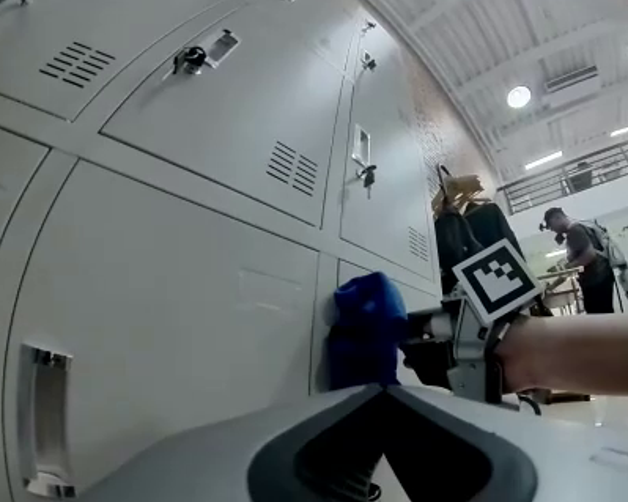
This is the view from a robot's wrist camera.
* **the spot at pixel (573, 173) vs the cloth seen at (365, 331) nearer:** the cloth seen at (365, 331)
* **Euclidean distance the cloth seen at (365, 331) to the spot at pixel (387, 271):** 15.1 cm
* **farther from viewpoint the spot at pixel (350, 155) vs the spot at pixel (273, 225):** the spot at pixel (350, 155)
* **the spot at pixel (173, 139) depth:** 22.6 cm
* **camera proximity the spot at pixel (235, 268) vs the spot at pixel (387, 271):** the spot at pixel (235, 268)
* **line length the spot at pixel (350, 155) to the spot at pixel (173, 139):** 27.1 cm
